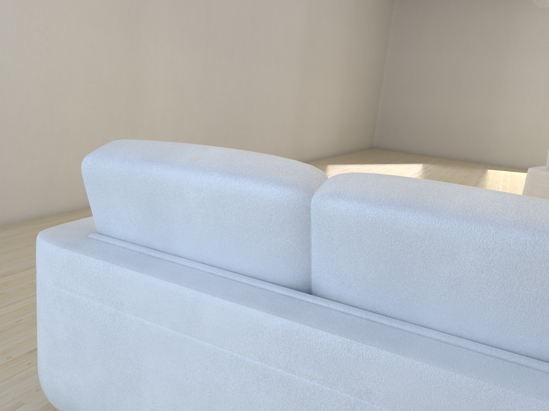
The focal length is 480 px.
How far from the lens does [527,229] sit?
2.60 ft

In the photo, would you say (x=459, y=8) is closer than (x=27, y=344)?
No

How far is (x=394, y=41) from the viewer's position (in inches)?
420

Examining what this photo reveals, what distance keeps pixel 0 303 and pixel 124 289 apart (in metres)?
1.27

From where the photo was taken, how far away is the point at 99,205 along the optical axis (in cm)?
125

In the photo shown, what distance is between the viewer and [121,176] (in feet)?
3.81

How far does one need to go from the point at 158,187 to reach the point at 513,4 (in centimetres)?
1063

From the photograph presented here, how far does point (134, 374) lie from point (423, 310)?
694 mm

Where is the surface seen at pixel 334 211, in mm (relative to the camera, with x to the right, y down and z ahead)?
(118, 12, 933)

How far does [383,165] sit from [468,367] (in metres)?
7.53

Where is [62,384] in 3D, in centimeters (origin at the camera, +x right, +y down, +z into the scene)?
(-57, 48, 128)

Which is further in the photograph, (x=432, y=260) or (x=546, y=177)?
(x=546, y=177)

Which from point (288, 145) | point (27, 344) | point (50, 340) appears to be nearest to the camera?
point (50, 340)

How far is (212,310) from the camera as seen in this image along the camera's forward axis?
1.01 meters

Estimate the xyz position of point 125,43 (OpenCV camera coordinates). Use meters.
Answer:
(-1.16, -1.27, 3.71)

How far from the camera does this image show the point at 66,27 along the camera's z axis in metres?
3.22

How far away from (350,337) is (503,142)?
10.4m

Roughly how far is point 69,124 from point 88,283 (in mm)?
2551

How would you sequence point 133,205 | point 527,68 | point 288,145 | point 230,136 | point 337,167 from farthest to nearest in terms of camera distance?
point 527,68, point 337,167, point 288,145, point 230,136, point 133,205

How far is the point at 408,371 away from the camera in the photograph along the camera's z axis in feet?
2.76

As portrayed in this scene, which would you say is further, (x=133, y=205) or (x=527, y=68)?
(x=527, y=68)

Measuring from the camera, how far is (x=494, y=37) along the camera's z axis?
32.2 feet

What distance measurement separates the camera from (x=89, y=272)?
116cm
